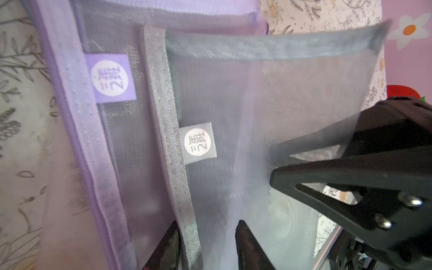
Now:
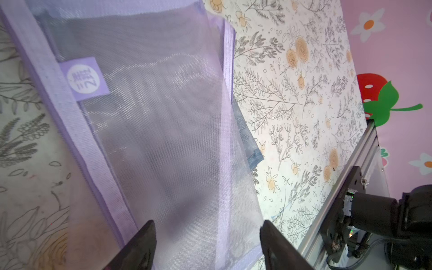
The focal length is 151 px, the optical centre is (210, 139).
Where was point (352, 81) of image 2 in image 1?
[382, 93]
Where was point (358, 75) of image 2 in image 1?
[388, 86]
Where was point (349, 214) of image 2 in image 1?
[361, 240]
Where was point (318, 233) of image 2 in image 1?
[327, 258]
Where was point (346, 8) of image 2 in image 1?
[386, 8]
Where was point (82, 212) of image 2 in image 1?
[58, 236]
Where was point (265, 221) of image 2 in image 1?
on the gripper
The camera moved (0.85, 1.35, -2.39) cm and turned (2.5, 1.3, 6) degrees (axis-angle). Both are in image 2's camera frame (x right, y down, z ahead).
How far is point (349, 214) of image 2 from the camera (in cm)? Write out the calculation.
Match in image 1: (361, 240)
Lens distortion: small, but non-square pixels can throw off triangulation
Depth by eye ≈ 26.3 cm
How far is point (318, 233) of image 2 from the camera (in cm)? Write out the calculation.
Match in image 1: (327, 258)
Lens distortion: small, but non-square pixels can throw off triangulation
Depth by eye ≈ 24.2 cm
